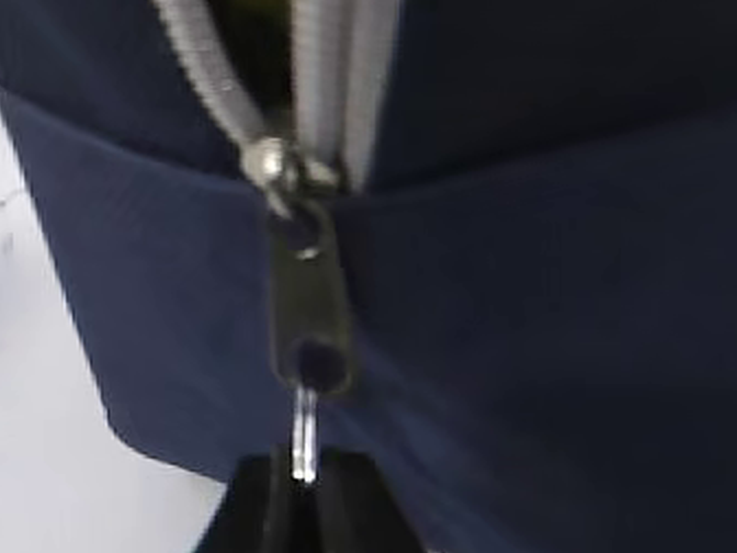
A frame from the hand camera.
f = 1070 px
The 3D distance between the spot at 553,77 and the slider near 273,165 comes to 2.9 cm.
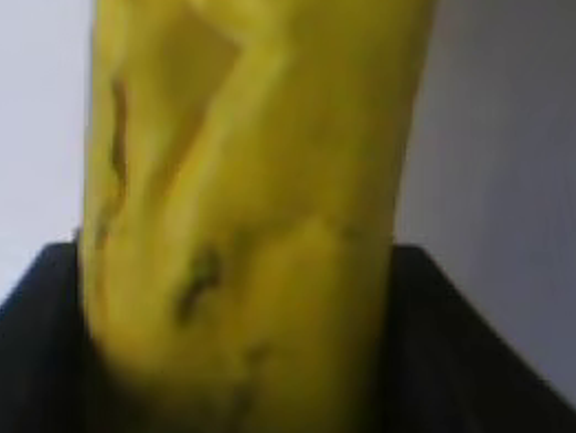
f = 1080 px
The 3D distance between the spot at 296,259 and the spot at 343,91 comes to 1.4 cm.
